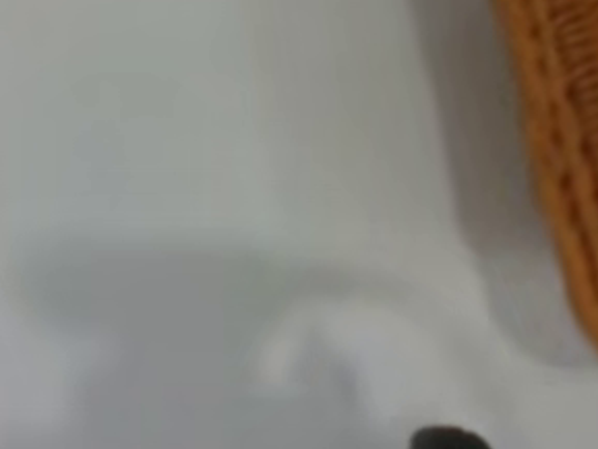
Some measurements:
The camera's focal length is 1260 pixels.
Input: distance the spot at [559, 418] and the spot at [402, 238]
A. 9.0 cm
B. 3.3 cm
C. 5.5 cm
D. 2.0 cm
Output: A
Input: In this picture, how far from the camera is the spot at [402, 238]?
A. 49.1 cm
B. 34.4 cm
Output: A
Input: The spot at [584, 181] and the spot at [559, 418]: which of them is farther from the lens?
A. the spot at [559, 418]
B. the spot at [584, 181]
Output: A
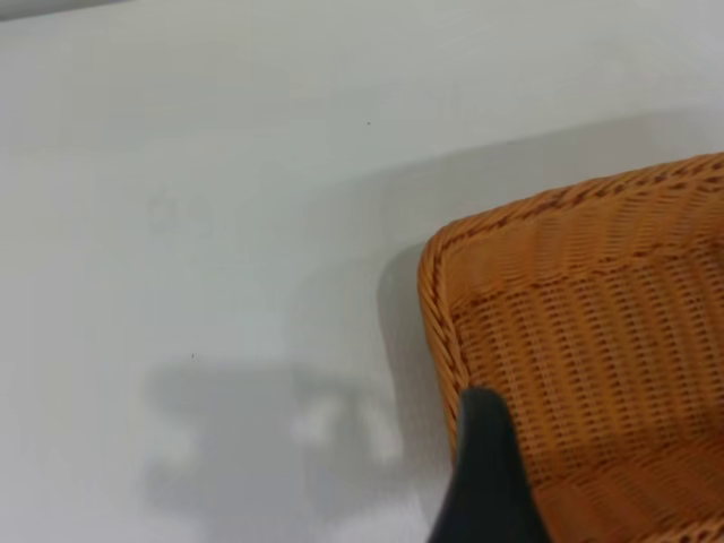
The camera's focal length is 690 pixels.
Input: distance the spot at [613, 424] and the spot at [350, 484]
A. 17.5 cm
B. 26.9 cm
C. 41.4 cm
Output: A
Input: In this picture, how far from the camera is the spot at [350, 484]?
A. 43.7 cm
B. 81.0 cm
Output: A
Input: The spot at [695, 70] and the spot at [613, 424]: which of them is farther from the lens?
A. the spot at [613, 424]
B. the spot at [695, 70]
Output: B
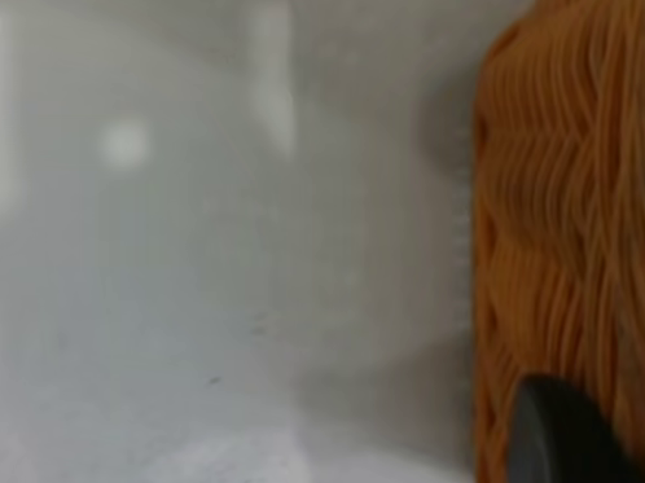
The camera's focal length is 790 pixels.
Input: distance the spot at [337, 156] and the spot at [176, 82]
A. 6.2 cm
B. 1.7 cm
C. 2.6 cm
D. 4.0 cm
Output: D
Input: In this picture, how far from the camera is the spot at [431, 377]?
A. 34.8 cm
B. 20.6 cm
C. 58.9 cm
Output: B
